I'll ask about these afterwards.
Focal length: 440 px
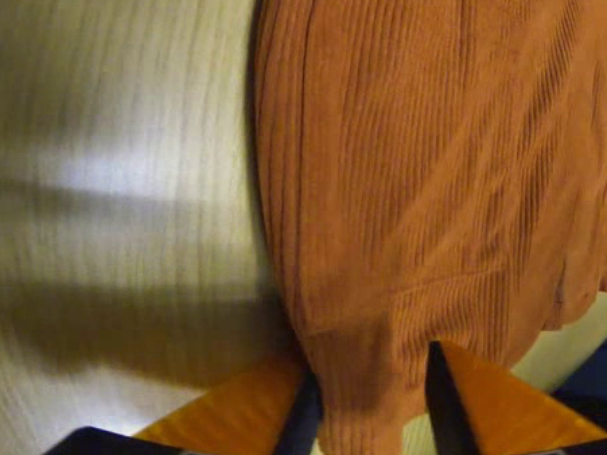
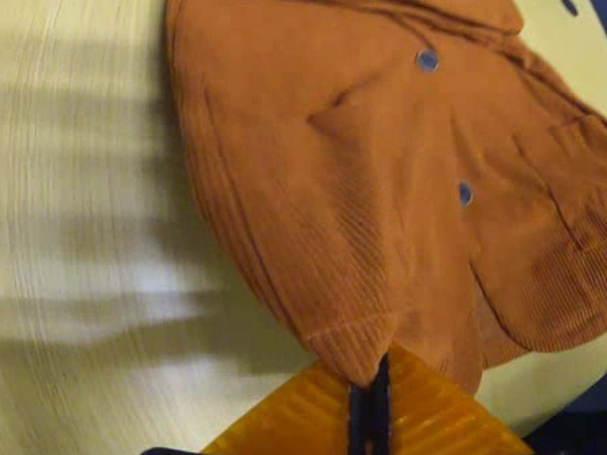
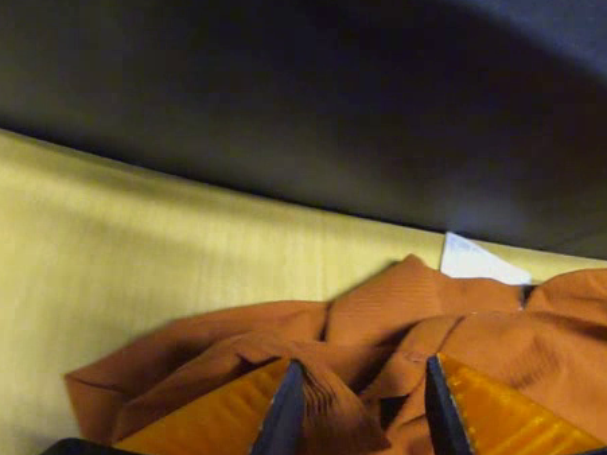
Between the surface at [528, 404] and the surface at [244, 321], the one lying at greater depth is the surface at [244, 321].
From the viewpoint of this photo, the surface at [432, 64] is 0.12 metres away.
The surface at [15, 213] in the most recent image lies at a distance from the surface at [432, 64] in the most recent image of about 0.21 metres.
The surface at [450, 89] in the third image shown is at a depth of 0.13 metres.
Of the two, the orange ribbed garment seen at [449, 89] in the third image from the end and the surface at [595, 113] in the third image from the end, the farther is the surface at [595, 113] in the third image from the end.
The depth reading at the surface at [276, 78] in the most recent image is 0.13 metres.
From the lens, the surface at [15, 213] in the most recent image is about 0.19 metres away.
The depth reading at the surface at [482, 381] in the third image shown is 0.12 metres.
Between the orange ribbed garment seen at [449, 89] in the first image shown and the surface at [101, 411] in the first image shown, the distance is 0.18 metres.
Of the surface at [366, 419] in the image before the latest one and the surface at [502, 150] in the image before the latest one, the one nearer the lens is the surface at [366, 419] in the image before the latest one.
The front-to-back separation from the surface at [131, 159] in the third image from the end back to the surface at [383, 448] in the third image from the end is 0.05 metres.
